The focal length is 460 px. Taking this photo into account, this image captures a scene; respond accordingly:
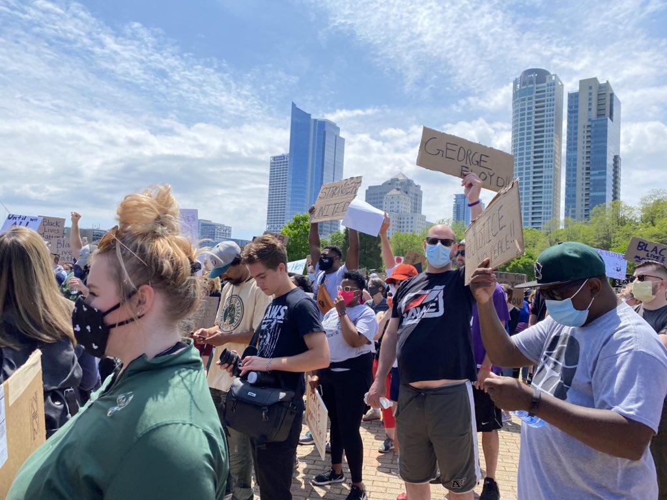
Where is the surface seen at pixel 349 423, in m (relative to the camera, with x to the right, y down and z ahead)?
(0.15, 1.68, 4.45)

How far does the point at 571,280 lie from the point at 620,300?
1.23 feet

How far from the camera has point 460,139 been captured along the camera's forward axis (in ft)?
12.6

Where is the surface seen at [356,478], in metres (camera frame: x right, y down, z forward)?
(0.22, 2.15, 4.34)

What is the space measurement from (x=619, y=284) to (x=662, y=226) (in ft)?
106

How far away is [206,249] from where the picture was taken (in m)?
1.93

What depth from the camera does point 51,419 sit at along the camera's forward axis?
2420 millimetres

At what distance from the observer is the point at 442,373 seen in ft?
11.1

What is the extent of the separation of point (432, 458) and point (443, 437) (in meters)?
0.27

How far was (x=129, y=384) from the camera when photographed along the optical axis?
4.67 ft

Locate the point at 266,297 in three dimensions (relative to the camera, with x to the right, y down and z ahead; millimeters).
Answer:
(-587, 411, 4008)

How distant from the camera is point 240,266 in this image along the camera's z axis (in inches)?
162

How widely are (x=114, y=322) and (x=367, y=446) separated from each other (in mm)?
5205

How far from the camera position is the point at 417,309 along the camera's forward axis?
362 centimetres

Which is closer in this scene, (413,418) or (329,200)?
(413,418)

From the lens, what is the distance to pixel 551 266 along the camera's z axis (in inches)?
83.7

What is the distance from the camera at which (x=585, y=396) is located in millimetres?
1948

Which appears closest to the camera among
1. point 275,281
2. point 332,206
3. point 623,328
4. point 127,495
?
point 127,495

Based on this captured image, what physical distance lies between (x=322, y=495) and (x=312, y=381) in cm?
110

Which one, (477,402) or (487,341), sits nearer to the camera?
(487,341)

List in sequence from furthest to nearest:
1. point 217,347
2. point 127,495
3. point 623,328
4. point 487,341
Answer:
point 217,347 → point 487,341 → point 623,328 → point 127,495

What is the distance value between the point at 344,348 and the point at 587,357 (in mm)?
2956

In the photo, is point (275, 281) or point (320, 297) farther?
point (320, 297)
